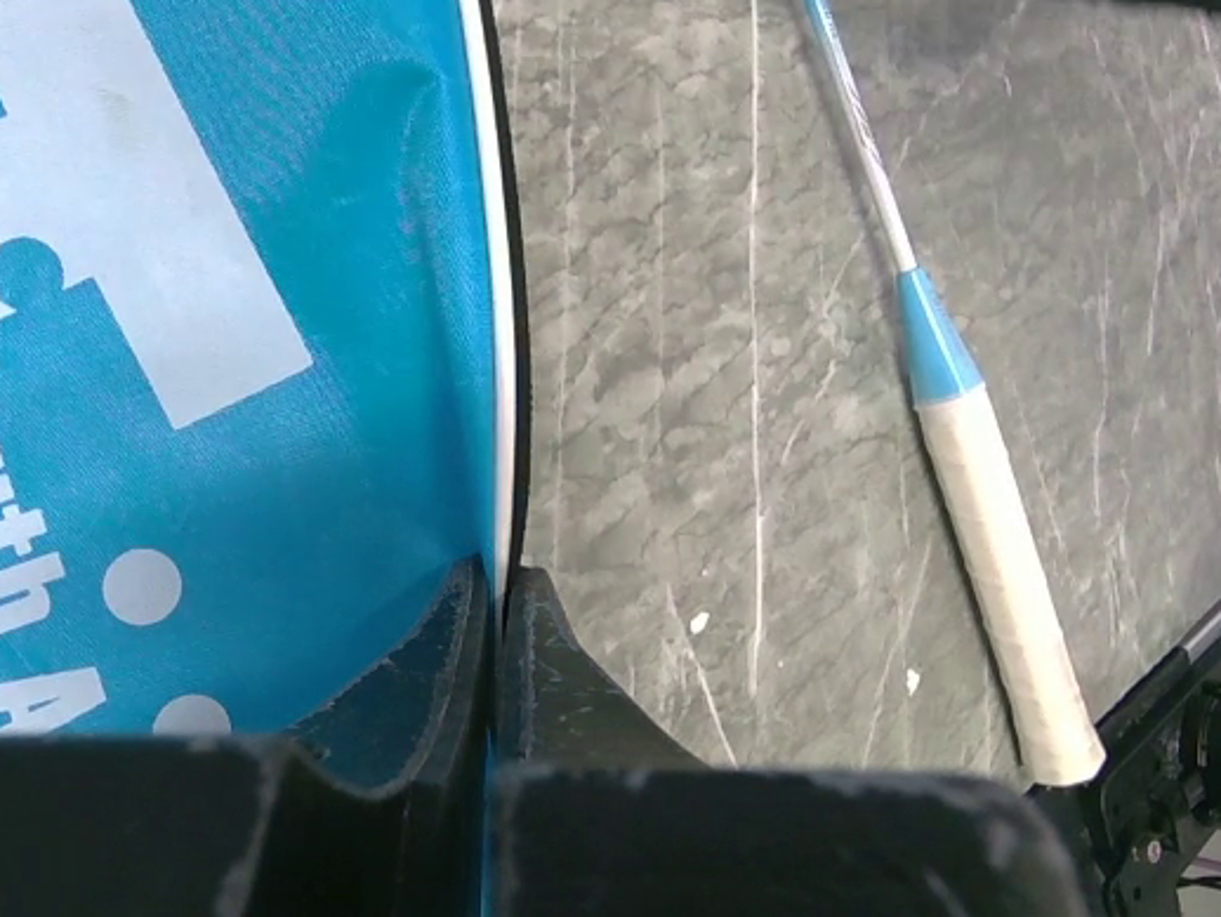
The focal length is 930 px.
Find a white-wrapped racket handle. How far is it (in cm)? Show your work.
Position in the image: (1059, 746)
Endpoints: (979, 600), (1045, 579)
Size in pixels = √((1045 − 979)² + (600 − 579)²) = 69 px
True size ≈ 2.5 cm
Distance from the camera = focal length × true size / size in pixels = 930 × 2.5 / 69 = 33.7 cm
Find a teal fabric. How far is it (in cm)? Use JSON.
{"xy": [142, 298], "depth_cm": 14.5}
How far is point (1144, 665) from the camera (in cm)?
43.1
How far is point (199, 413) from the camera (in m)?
0.147
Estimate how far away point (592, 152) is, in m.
0.275
